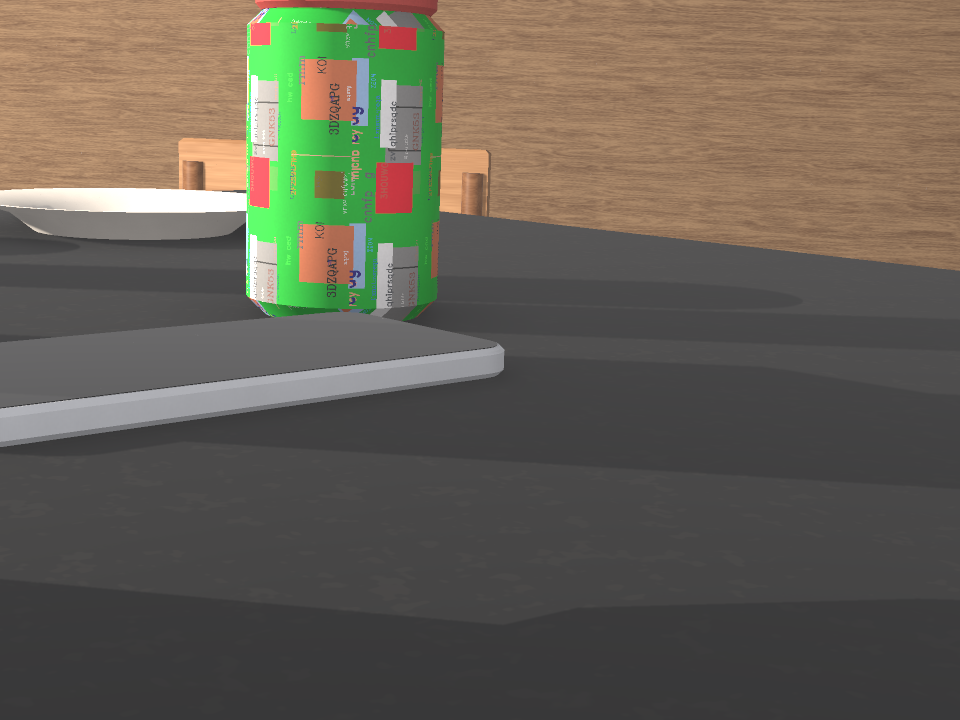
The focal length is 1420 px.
<question>The plate @ (127, 221) vs the jar @ (343, 156): is the first one nearer the camera? (Y/N)</question>
<answer>N</answer>
<question>The surface at (388, 99) vs the surface at (84, 198): is the first one nearer the camera? (Y/N)</question>
<answer>Y</answer>
<question>The surface at (251, 518) vs the surface at (333, 259): is the first one nearer the camera? (Y/N)</question>
<answer>Y</answer>
<question>The surface at (235, 136) vs the surface at (273, 59): is the first one nearer the camera? (Y/N)</question>
<answer>N</answer>
<question>Tell me the distance from the viewpoint to the surface at (303, 105). Round it. Reply in plain English.</question>
<answer>45 cm, roughly.</answer>
<question>Find the distance between the surface at (84, 198) and the jar @ (343, 156). Round it. Reply in plain English.</question>
<answer>Approximately 39 cm.</answer>
